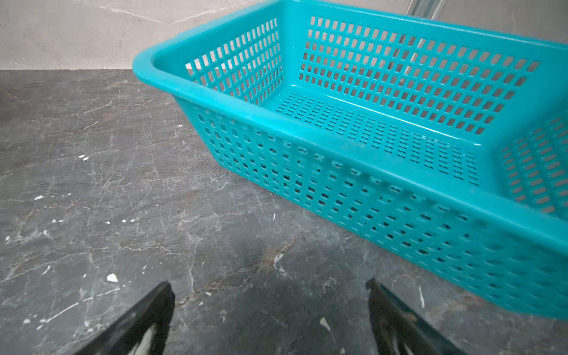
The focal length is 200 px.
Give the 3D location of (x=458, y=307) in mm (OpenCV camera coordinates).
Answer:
(137, 89, 147)

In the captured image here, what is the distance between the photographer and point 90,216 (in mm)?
181

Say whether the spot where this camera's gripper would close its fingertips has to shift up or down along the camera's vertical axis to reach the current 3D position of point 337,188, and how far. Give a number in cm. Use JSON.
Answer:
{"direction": "up", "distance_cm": 4.4}

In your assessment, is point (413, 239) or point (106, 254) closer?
point (413, 239)

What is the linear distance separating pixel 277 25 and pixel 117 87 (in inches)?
10.38

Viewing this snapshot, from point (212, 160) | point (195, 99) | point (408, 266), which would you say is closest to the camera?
point (195, 99)

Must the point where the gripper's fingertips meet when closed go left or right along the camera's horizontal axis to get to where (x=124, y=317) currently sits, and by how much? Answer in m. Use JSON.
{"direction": "left", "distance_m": 0.054}

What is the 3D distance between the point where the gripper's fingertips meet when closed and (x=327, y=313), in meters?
0.072

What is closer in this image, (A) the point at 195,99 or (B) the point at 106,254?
(A) the point at 195,99

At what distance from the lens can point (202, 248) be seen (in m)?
0.167

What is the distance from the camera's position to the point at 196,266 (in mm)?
158

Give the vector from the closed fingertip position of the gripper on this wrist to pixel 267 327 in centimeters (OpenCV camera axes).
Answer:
(-0.5, 4.5, 4.1)

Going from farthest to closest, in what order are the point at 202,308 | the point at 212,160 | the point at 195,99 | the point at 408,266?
the point at 212,160 > the point at 408,266 > the point at 202,308 > the point at 195,99

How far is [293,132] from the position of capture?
0.100 metres

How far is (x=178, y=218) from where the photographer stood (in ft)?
0.597

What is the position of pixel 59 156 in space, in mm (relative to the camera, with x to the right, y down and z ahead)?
(-240, -22, 222)

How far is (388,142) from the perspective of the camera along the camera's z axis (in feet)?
0.847

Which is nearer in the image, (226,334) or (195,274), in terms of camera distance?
(226,334)

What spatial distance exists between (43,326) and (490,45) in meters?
0.445

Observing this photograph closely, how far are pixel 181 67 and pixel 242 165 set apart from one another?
0.301 feet

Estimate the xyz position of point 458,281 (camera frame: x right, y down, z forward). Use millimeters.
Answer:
(134, 70, 144)

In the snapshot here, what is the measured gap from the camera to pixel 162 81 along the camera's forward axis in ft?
0.404

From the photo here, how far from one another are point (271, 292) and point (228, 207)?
3.15 inches

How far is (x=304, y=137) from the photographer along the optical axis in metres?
0.098

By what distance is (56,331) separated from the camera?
13.1cm

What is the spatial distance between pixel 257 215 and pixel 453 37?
10.94 inches

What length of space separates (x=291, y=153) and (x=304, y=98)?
215 mm
